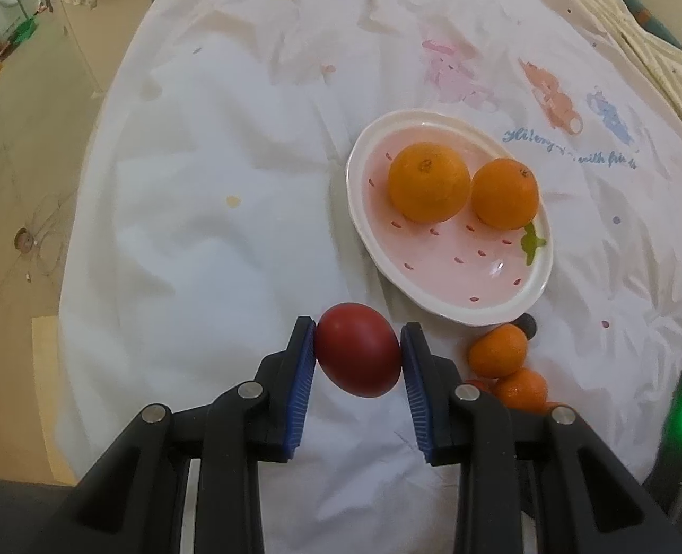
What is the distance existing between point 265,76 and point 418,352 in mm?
278

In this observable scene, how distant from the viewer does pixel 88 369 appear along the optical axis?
6.84 inches

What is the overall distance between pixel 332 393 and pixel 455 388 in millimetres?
123

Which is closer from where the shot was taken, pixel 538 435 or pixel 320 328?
pixel 538 435

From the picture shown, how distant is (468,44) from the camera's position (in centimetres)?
33.7

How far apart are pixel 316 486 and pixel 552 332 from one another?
8.93 inches

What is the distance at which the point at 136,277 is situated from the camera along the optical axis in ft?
0.601

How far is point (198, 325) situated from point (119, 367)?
67 mm

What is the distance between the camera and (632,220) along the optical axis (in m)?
0.281

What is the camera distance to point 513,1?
0.420 meters

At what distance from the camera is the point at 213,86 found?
23.0 cm

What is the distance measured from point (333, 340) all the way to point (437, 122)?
249mm

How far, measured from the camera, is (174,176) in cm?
20.6

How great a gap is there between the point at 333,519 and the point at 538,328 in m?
0.220

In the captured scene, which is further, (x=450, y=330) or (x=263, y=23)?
(x=263, y=23)

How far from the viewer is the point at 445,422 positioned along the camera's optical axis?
0.072m

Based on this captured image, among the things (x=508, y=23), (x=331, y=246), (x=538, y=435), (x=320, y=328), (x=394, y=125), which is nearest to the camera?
(x=538, y=435)

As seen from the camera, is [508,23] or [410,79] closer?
[410,79]

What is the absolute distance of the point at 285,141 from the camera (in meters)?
0.236

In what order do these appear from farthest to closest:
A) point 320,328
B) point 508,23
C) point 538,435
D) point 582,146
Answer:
1. point 508,23
2. point 582,146
3. point 320,328
4. point 538,435

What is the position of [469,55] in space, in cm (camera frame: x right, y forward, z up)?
(16.7, 33.3, 28.8)

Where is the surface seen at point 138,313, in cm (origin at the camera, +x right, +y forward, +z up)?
(-12.9, 17.9, -2.6)

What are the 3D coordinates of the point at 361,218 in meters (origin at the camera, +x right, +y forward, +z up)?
(0.014, 0.218, 0.039)
